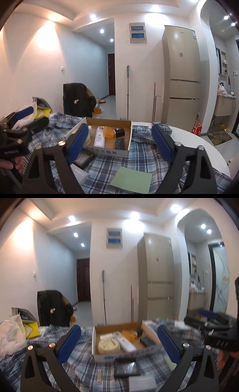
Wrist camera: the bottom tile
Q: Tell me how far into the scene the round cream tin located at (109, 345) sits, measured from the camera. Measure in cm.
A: It's roughly 26.0 centimetres from the lens.
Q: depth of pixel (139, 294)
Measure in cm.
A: The depth is 175.8 centimetres.
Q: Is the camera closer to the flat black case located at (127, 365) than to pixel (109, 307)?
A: Yes.
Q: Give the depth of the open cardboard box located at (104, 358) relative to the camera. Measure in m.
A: Roughly 0.232 metres from the viewpoint.
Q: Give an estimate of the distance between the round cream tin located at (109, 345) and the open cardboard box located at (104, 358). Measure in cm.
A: approx 4.5 centimetres
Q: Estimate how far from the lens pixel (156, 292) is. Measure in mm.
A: Pixel (156, 292) sits about 1333 millimetres away.
